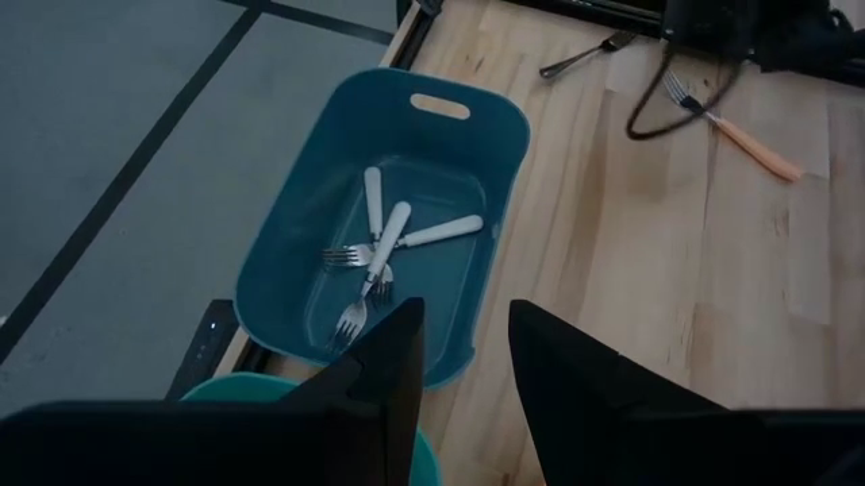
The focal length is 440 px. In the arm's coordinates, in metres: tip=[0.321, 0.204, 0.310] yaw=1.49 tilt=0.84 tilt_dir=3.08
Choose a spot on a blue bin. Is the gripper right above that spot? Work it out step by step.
Blue bin: pixel (387, 236)
Spot straight below the gripper: (457, 435)
Offset right in the picture ≈ -0.067 m
Offset up in the picture ≈ 0.189 m
Picture right, in the arm's axes = (cos(yaw), sin(yaw)) = (cos(1.49), sin(1.49)) = (0.081, 0.997)
Picture up, in the arm's axes = (-sin(yaw), cos(yaw)) = (-0.997, 0.081)
Move = offset right × picture right + offset up × picture up = -0.067 × (0.081, 0.997) + 0.189 × (-0.997, 0.081) = (-0.194, -0.051) m
New position = tip + move = (0.321, 0.204) + (-0.194, -0.051) = (0.127, 0.153) m
Length of the move = √((-0.194)² + (-0.051)²) = 0.201 m
Lined up (within 0.02 m)? 0.201 ≥ 0.02, so no
